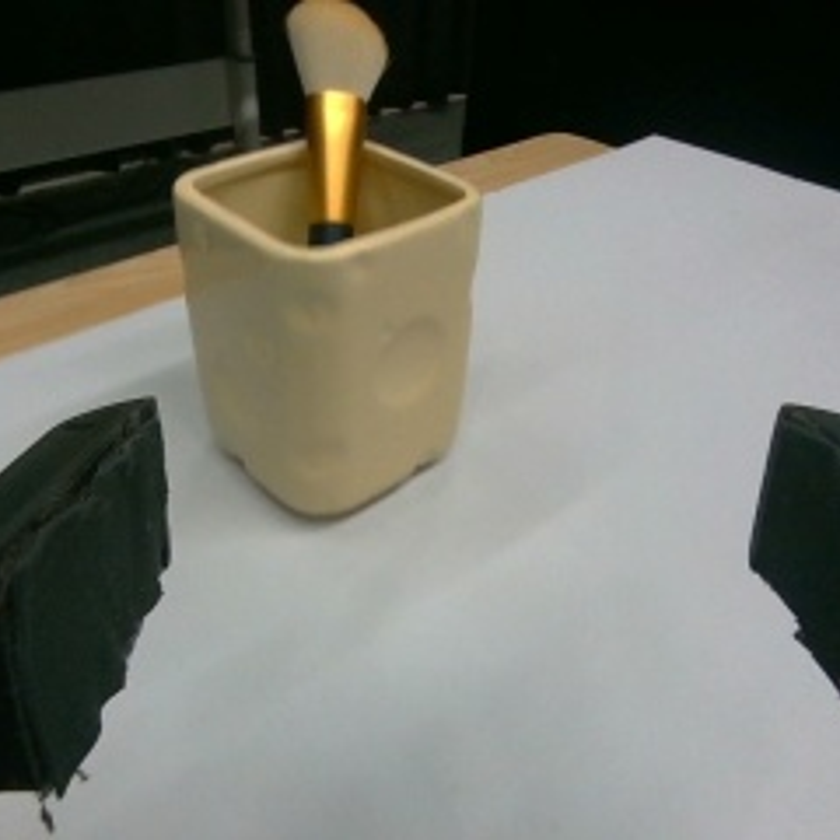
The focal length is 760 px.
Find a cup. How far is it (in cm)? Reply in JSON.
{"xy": [334, 323], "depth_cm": 22.6}
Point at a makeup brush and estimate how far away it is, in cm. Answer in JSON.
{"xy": [337, 43], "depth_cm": 26.4}
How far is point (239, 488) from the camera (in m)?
0.297
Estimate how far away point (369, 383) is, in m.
0.249
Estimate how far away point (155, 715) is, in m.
0.222
